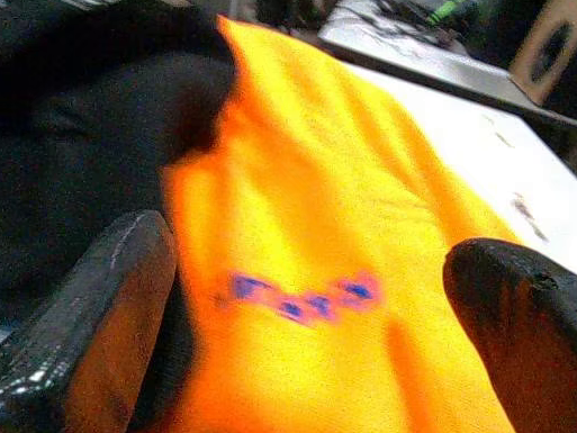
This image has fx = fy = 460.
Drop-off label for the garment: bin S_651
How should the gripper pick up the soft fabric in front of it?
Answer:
Pinch a fold of it gently between the fingers and lift slowly so it doesn't snag.
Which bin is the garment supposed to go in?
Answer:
Bin S_651
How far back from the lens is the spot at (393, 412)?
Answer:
It's 12.4 cm away.
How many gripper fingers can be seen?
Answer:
Two fingers
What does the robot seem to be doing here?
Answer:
It seems to be reaching toward a piece of clothing or cloth to handle it.
